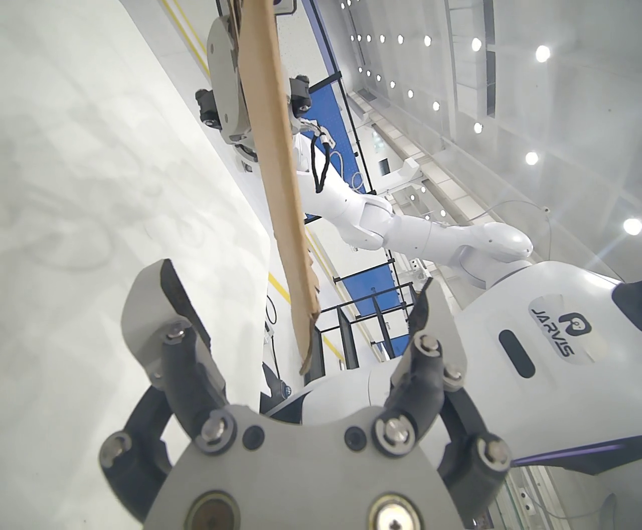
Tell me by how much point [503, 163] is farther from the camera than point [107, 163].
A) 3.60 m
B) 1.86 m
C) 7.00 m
A) 3.60 m
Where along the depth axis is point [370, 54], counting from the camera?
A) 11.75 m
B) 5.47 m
B) 5.47 m
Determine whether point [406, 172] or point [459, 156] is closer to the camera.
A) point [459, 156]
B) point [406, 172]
A) point [459, 156]
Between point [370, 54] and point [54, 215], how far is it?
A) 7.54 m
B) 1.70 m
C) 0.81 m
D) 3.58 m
A) 7.54 m
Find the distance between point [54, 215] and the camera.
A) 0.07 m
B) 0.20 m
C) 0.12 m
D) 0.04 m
B) 0.20 m
